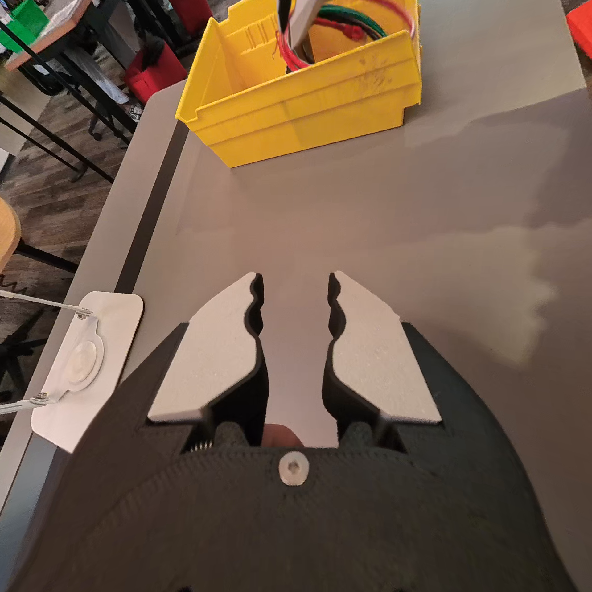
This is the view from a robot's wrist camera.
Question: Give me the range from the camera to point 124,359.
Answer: That's 35.6 cm.

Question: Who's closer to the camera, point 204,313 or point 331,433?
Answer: Point 204,313 is closest.

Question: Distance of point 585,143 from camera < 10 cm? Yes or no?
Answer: no

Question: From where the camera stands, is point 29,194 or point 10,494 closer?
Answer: Looks like point 10,494.

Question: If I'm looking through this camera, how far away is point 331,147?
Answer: The depth is 34.6 cm.

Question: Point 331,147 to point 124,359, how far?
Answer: It comes to 42.0 cm.

